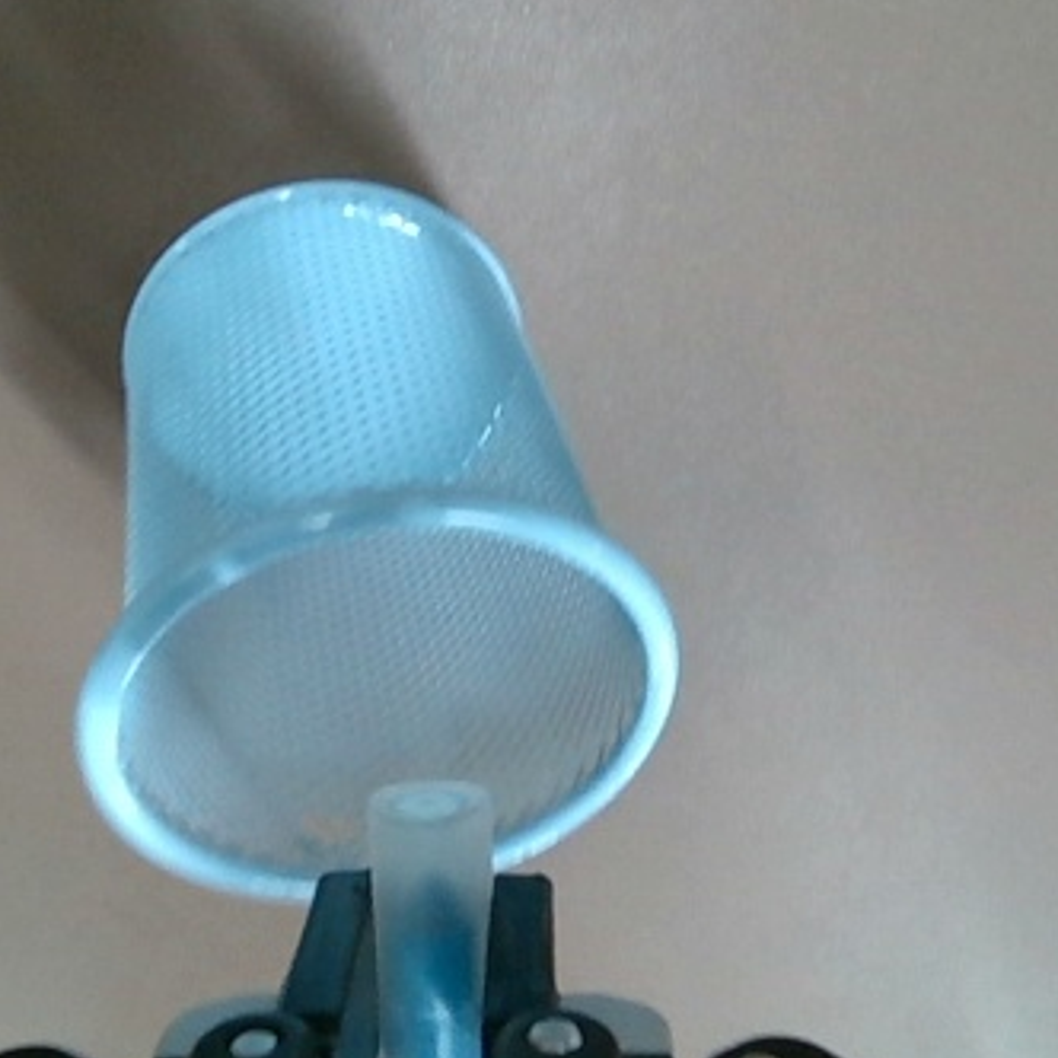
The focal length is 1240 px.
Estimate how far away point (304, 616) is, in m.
0.238
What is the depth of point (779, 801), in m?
0.381
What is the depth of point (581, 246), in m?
0.243
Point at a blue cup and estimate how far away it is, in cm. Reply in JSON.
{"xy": [384, 591], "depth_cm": 24.2}
